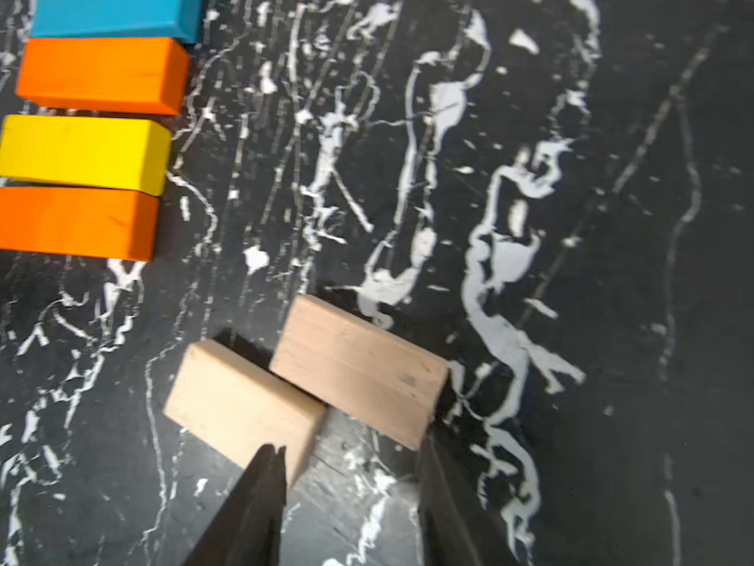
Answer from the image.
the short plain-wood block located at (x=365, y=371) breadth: 30 millimeters.
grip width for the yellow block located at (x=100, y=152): 30 millimeters.
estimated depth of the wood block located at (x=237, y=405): 140 millimeters.
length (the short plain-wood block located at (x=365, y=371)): 59 millimeters.
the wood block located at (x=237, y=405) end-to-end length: 60 millimeters.
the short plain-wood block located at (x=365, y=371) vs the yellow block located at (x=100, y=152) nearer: The short plain-wood block.
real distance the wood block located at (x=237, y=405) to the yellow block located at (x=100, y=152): 123 millimeters.
